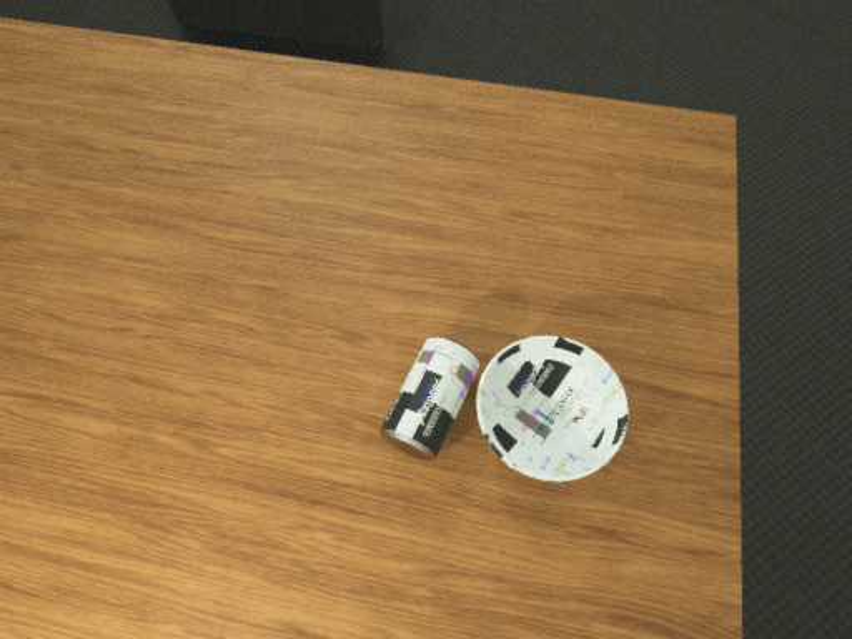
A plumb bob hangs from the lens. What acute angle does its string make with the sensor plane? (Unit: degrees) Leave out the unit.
64
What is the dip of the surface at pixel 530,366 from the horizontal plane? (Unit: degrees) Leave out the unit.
43
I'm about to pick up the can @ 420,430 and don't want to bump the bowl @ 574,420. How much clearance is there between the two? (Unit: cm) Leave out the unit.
1.2
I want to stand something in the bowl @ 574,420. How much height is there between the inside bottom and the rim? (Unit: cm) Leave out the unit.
5.4
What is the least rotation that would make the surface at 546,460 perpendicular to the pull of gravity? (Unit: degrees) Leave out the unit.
37
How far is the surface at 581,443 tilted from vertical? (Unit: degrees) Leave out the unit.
54
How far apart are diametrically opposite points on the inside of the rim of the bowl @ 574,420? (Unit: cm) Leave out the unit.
14.9
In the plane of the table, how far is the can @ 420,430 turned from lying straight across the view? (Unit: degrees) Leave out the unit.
64
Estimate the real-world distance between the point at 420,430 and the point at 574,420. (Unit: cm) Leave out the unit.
18.2
